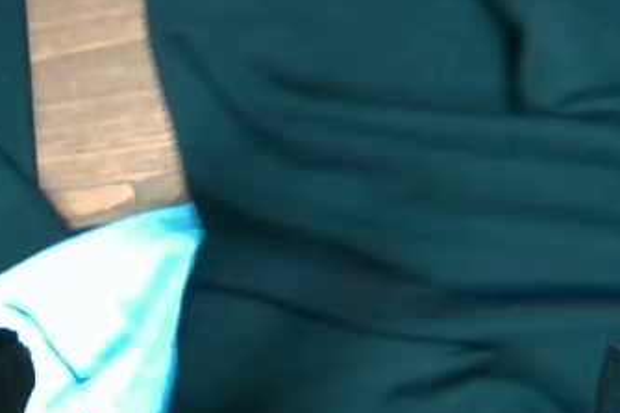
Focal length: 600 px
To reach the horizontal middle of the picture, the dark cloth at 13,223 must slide right.
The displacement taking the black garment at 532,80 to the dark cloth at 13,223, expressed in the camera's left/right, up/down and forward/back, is 31.2 cm left, 8.6 cm down and 0.5 cm back.
